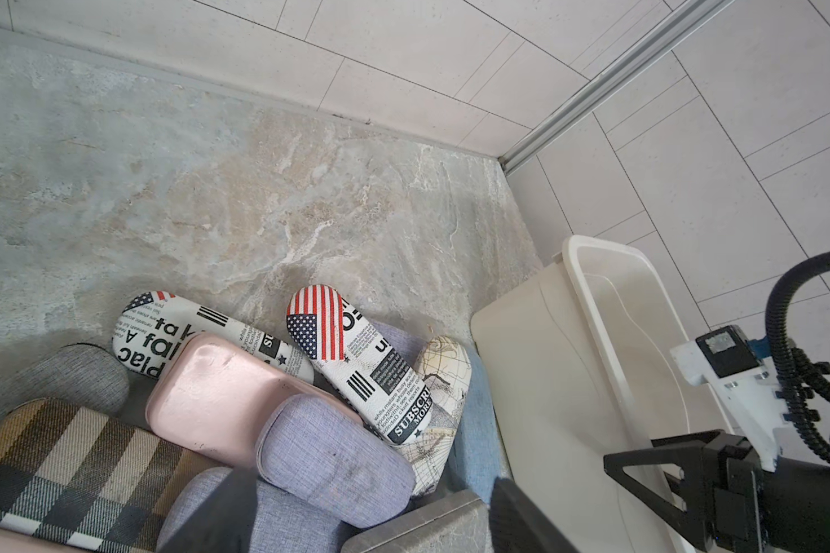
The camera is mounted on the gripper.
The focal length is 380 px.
Is the gripper more to the left than the cases at (226, 408) is?
No
Would a 30 centimetres advance of the TCP along its approach vector fall short of the cases at (226, 408)?
No
